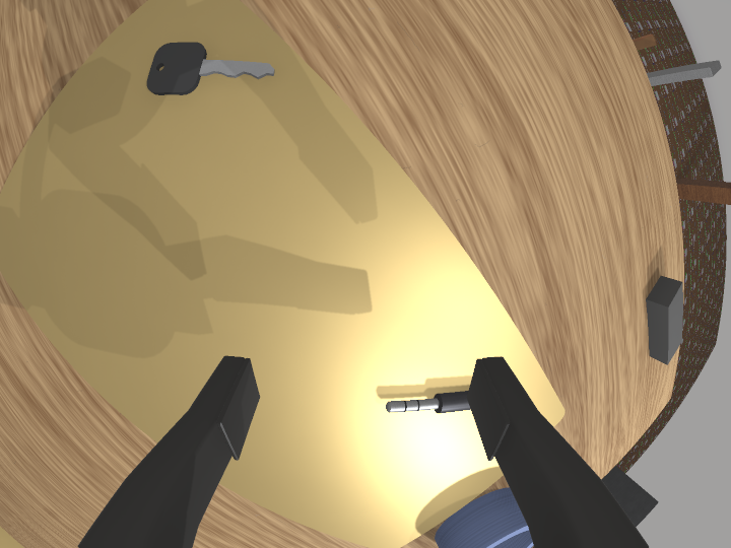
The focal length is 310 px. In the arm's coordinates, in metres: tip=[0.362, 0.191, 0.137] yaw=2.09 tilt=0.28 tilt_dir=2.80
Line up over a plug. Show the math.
Plug: pixel (438, 403)
Going straight down, the gripper lands at: (343, 332)
Offset right in the image ≈ 0.050 m
Offset up in the image ≈ -0.045 m
Image right, in the arm's axes = (cos(yaw), sin(yaw)) = (cos(2.09), sin(2.09)) = (-0.496, 0.868)
Image up, in the arm's axes = (-sin(yaw), cos(yaw)) = (-0.868, -0.496)
Move = offset right · image right + offset up · image up = 0.050 · (-0.496, 0.868) + (-0.045) · (-0.868, -0.496) = (0.014, 0.066) m
Target = tip + move = (0.362, 0.191) + (0.014, 0.066) = (0.376, 0.257) m
Length of the move = √(0.014² + 0.066²) = 0.067 m
Already lined up (within 0.02 m)? 0.067 ≥ 0.02, so no
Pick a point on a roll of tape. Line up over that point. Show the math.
Roll of tape: pixel (486, 524)
Going straight down, the gripper lands at: (343, 332)
Offset right in the image ≈ 0.106 m
Offset up in the image ≈ -0.181 m
Image right, in the arm's axes = (cos(yaw), sin(yaw)) = (cos(2.09), sin(2.09)) = (-0.496, 0.868)
Image up, in the arm's axes = (-sin(yaw), cos(yaw)) = (-0.868, -0.496)
Move = offset right · image right + offset up · image up = 0.106 · (-0.496, 0.868) + (-0.181) · (-0.868, -0.496) = (0.105, 0.182) m
Target = tip + move = (0.362, 0.191) + (0.105, 0.182) = (0.467, 0.373) m
Length of the move = √(0.105² + 0.182²) = 0.210 m
Already lined up (within 0.02 m)? 0.210 ≥ 0.02, so no
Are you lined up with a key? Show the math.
Key: pixel (192, 67)
Going straight down, the gripper lands at: (343, 332)
Offset right in the image ≈ -0.068 m
Offset up in the image ≈ 0.125 m
Image right, in the arm's axes = (cos(yaw), sin(yaw)) = (cos(2.09), sin(2.09)) = (-0.496, 0.868)
Image up, in the arm's axes = (-sin(yaw), cos(yaw)) = (-0.868, -0.496)
Move = offset right · image right + offset up · image up = -0.068 · (-0.496, 0.868) + 0.125 · (-0.868, -0.496) = (-0.075, -0.121) m
Target = tip + move = (0.362, 0.191) + (-0.075, -0.121) = (0.287, 0.070) m
Length of the move = √((-0.075)² + (-0.121)²) = 0.142 m
Lined up (within 0.02 m)? 0.142 ≥ 0.02, so no
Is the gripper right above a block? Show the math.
Block: pixel (665, 319)
Going straight down, the gripper lands at: (343, 332)
Offset right in the image ≈ 0.292 m
Offset up in the image ≈ -0.024 m (measured in the arm's xy plane; from this camera angle, the point appears above the landing spot)
Image right, in the arm's axes = (cos(yaw), sin(yaw)) = (cos(2.09), sin(2.09)) = (-0.496, 0.868)
Image up, in the arm's axes = (-sin(yaw), cos(yaw)) = (-0.868, -0.496)
Move = offset right · image right + offset up · image up = 0.292 · (-0.496, 0.868) + (-0.024) · (-0.868, -0.496) = (-0.124, 0.265) m
Target = tip + move = (0.362, 0.191) + (-0.124, 0.265) = (0.238, 0.456) m
Length of the move = √((-0.124)² + 0.265²) = 0.293 m
Lined up (within 0.02 m)? 0.293 ≥ 0.02, so no
